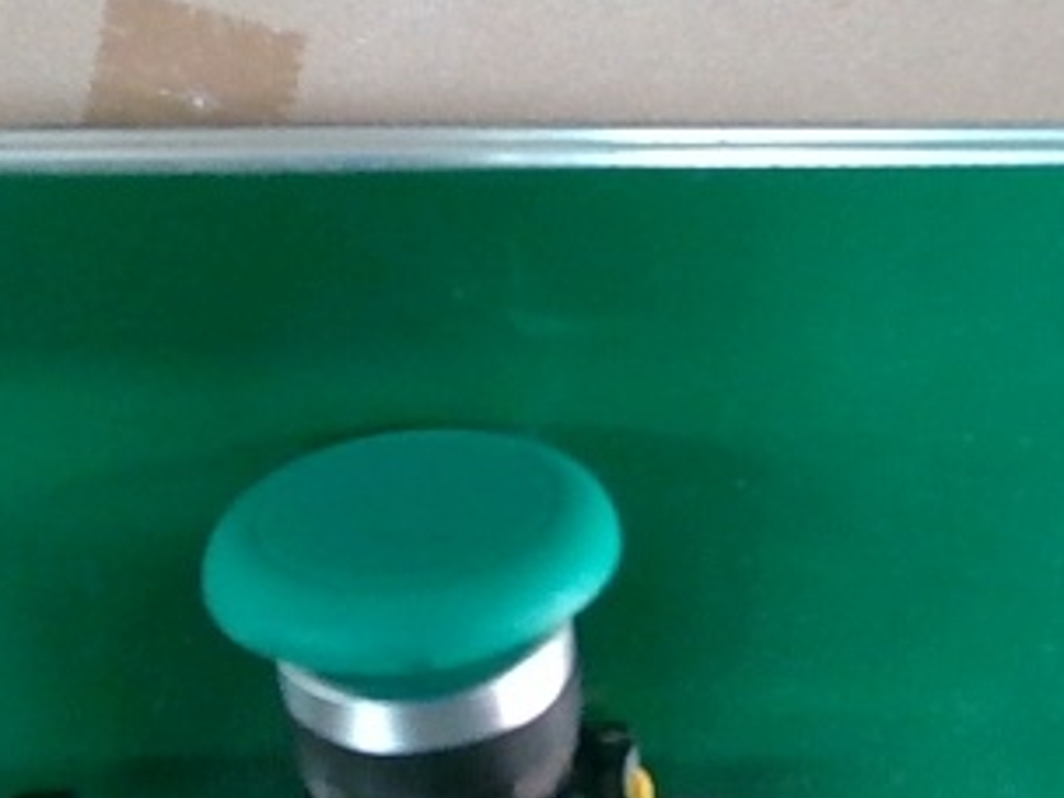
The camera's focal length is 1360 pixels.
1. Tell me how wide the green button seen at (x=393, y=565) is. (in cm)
~3.8 centimetres
